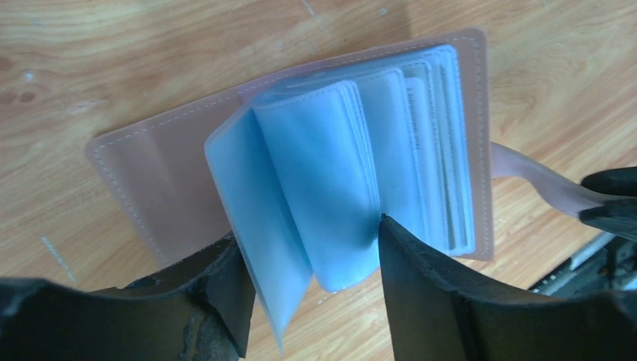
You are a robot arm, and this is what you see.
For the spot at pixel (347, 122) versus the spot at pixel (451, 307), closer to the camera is the spot at pixel (451, 307).
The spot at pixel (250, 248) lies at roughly 0.107 m from the camera.
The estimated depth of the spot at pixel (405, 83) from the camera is 0.112 m.
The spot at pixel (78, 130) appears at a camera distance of 0.117 m.
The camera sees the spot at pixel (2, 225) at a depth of 0.117 m.
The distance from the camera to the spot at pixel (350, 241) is 0.131 m.
